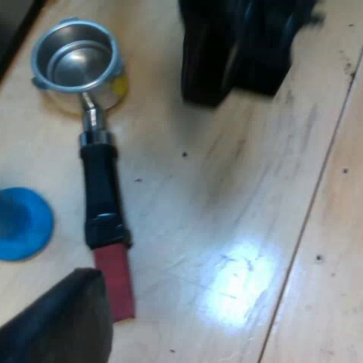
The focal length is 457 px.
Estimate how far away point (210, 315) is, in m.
0.309
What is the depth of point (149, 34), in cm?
36.8
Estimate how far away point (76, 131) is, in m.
0.341
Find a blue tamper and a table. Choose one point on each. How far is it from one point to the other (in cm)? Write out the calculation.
Blue tamper: pixel (19, 223), depth ≈ 29.0 cm
Table: pixel (238, 227), depth ≈ 32.8 cm
Gap across the image ≈ 13.8 cm
Depth gap = 32.8 − 29.0 = 3.8 cm
Straight-line distance = √(gap across the image² + depth gap²) = √(13.8² + 3.8²) = 14.3 cm
